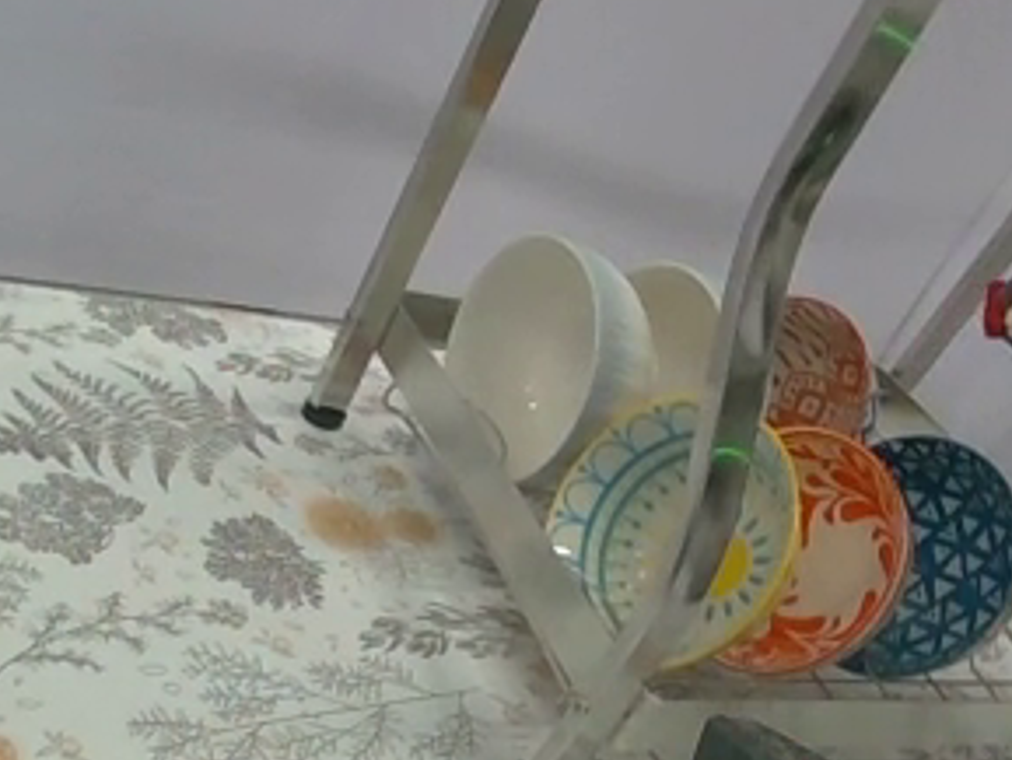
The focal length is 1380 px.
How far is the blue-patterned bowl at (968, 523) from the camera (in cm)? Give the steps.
Real span ≈ 10.5 cm
Opposite edges: (925, 671), (958, 442)
Apparent span = √((958 - 925)² + (671 - 442)²) = 231 px
Distance = focal length × real span / apparent span = 1380 × 10.5 / 231 = 62.7 cm
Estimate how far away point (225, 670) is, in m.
0.560
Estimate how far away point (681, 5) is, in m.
0.773
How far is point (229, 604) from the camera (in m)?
0.591
